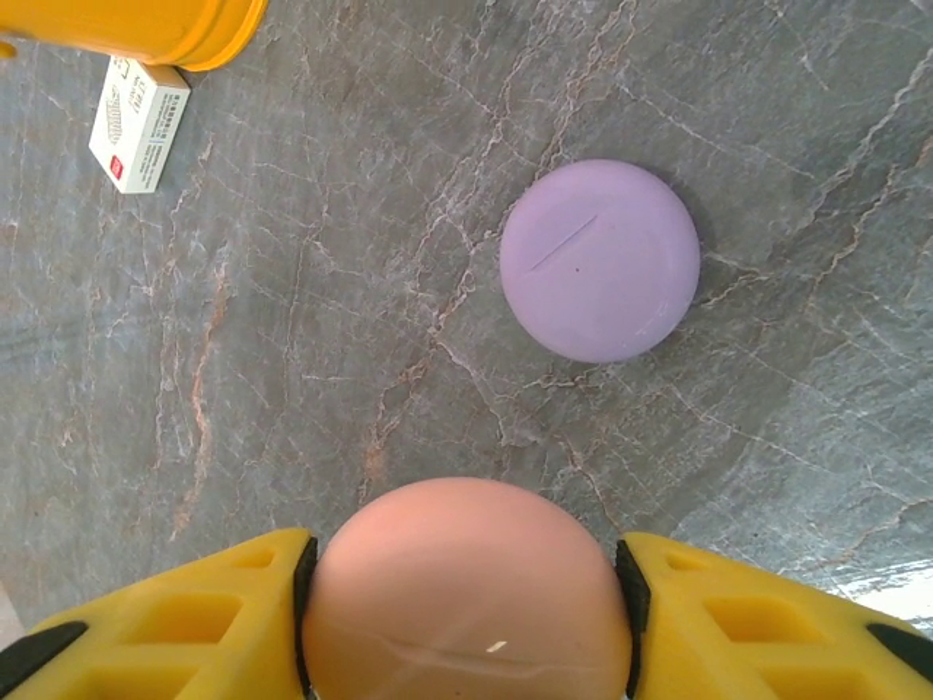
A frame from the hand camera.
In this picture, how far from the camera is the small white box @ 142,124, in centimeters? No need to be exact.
22
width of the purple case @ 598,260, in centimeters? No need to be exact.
5
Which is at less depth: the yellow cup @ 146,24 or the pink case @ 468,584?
pink case
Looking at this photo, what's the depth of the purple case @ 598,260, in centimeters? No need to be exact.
13
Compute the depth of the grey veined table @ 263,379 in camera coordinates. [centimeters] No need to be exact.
24
